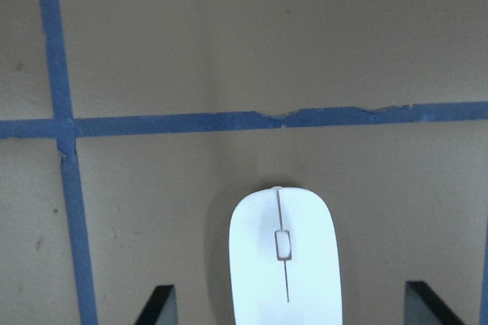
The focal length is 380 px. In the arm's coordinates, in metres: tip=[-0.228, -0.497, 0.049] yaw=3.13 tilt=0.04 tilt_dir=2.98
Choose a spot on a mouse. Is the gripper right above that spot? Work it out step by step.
Mouse: pixel (284, 278)
Going straight down, the gripper lands at: (281, 260)
Gap right in the picture: about 0.002 m
Gap up in the picture: about -0.010 m
Picture right, in the arm's axes = (cos(yaw), sin(yaw)) = (cos(3.13), sin(3.13)) = (-1.000, 0.012)
Picture up, in the arm's axes = (-sin(yaw), cos(yaw)) = (-0.012, -1.000)
Move = gap right * picture right + gap up * picture up = 0.002 * (-1.000, 0.012) + (-0.010) * (-0.012, -1.000) = (-0.002, 0.010) m
New position = tip + move = (-0.228, -0.497) + (-0.002, 0.010) = (-0.230, -0.487) m
Distance to move = sqrt((-0.002)^2 + 0.010^2) = 0.010 m
Lined up (within 0.02 m)? 0.010 < 0.02, so yes
